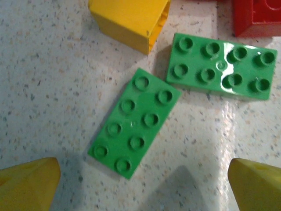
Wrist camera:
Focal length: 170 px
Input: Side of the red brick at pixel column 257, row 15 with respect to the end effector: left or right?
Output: right
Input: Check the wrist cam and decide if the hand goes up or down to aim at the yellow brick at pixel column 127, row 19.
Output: up
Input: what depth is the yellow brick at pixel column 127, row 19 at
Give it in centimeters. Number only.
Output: 9.5
